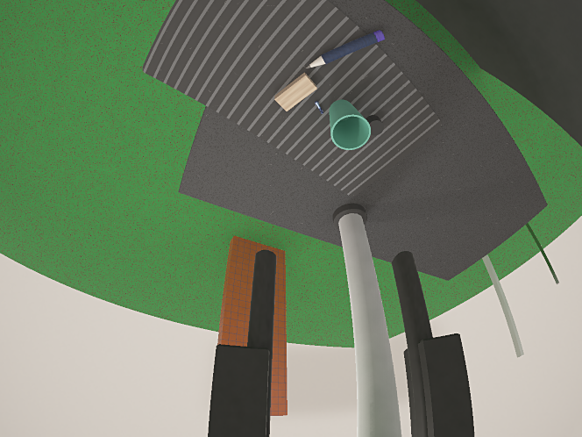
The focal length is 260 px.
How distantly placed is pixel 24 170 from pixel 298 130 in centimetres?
264.0

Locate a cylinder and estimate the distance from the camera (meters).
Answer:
(375,125), 0.446 meters

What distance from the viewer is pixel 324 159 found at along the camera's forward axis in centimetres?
53.3

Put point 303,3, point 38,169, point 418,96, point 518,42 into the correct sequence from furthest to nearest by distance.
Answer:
point 38,169 > point 518,42 > point 418,96 > point 303,3

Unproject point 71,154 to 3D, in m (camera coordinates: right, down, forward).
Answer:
(-1.651, -0.486, 1.411)

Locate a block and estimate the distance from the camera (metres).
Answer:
[295,92], 0.403 metres

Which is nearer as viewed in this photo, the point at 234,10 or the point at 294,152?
the point at 234,10

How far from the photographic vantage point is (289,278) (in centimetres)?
273.9

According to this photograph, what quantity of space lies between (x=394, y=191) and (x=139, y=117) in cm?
146.3

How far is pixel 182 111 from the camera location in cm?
130.5

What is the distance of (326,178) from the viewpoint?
57.3 cm

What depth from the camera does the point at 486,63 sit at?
2.983 ft

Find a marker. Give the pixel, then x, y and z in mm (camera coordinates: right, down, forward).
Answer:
(348, 48), at (93, -270, 345)

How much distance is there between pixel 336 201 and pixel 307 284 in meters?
2.37

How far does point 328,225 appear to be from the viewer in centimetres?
70.0

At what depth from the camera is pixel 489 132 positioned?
46.4 centimetres

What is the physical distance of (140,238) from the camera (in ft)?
7.13

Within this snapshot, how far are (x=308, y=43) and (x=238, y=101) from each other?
6.39 inches

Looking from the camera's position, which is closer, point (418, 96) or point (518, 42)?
point (418, 96)

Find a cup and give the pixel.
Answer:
[349, 126]

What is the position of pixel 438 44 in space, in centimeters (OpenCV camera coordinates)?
(79.6, -92.7, 100.7)
